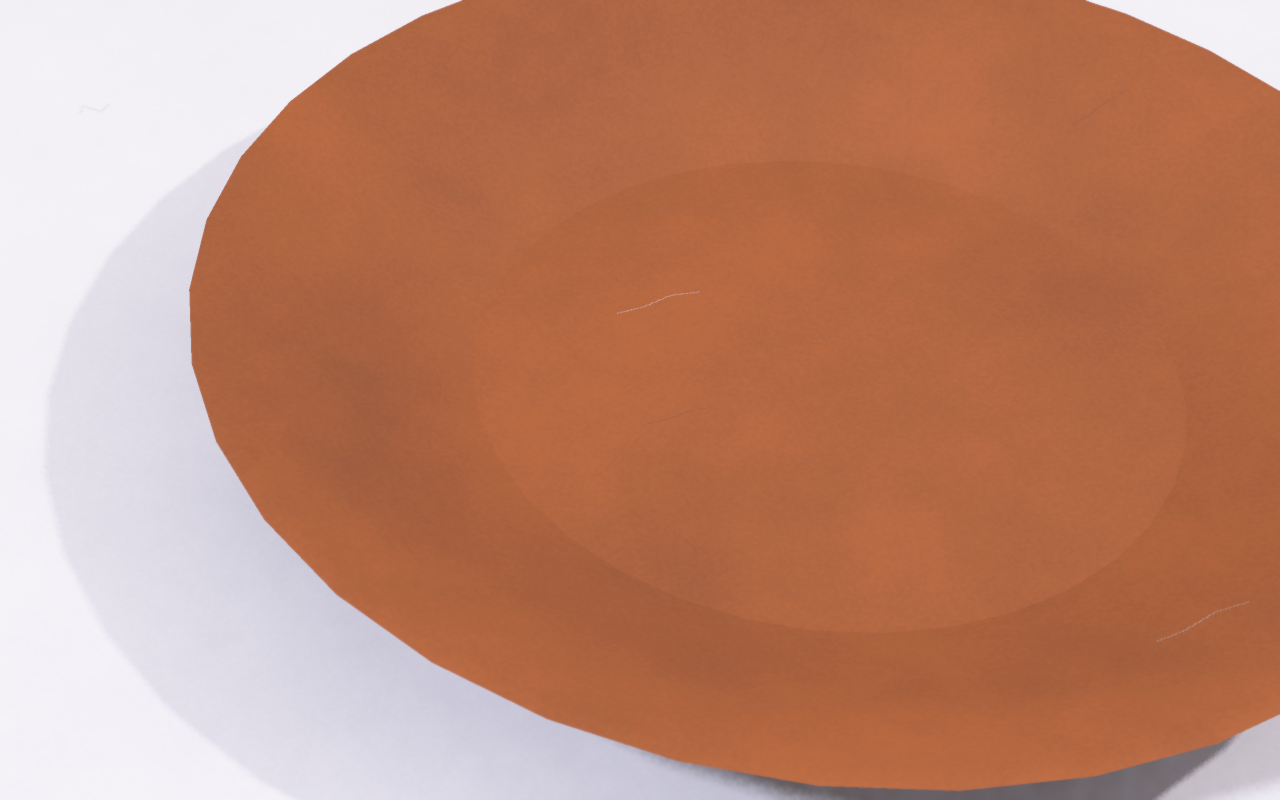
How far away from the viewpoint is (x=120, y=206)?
16.44 inches

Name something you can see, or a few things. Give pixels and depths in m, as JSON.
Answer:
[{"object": "plate", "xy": [779, 375], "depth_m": 0.384}]

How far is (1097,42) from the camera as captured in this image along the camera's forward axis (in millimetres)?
437

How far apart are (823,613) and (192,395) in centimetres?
11.4

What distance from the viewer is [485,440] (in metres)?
0.37

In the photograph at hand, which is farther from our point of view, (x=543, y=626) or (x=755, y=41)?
(x=755, y=41)

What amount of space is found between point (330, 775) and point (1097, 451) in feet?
0.45

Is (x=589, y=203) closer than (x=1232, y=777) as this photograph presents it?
No

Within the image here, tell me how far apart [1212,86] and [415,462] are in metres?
0.17

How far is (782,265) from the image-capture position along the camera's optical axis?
407 millimetres

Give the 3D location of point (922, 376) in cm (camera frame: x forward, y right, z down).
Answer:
(38.6, 4.8, -0.4)

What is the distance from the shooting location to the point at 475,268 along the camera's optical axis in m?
0.40

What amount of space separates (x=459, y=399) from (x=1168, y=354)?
12.4 cm

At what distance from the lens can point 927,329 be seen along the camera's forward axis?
15.57 inches

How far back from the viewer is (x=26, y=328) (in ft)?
1.28

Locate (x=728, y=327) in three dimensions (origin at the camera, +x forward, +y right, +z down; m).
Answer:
(0.393, 0.015, -0.013)

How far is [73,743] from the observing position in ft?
1.06
